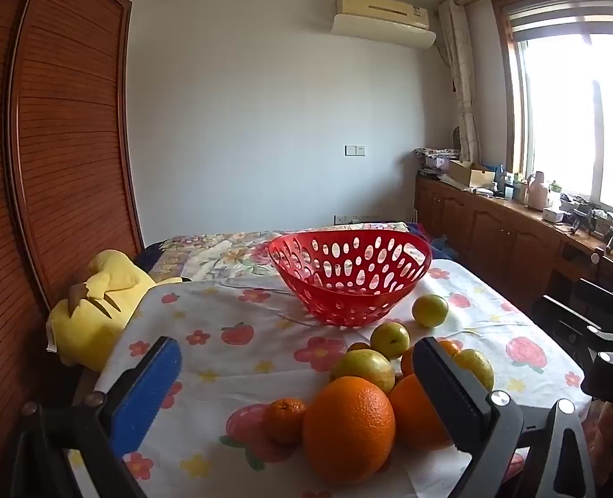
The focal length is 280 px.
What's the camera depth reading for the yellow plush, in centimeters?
50.9 cm.
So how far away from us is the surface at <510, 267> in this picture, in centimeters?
126.9 cm.
